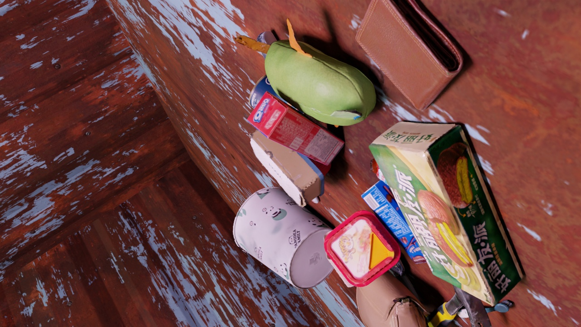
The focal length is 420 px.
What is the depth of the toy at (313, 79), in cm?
62.2
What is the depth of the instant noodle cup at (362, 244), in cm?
80.0
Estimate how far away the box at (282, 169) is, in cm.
80.8
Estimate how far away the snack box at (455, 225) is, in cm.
54.3
